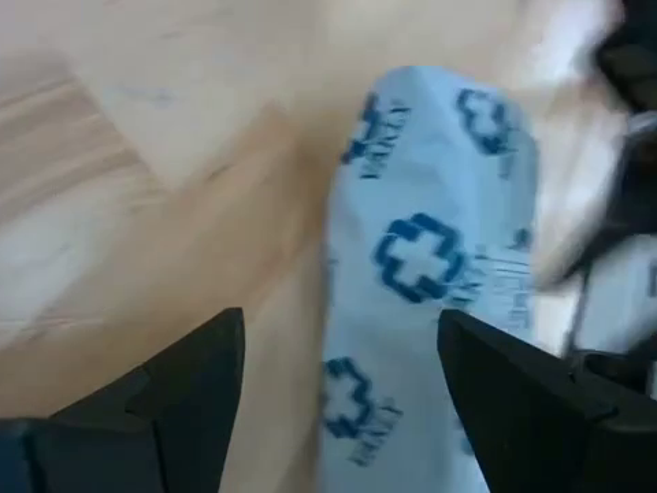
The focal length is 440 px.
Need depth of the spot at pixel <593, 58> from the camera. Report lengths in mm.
180 mm.

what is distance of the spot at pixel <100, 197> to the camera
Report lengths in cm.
10.7 cm.

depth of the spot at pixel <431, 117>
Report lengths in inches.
5.3 in.

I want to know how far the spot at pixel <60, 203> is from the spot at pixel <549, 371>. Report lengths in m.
0.107 m.

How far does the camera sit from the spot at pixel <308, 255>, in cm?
16.2 cm.

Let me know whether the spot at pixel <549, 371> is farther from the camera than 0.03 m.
Yes.

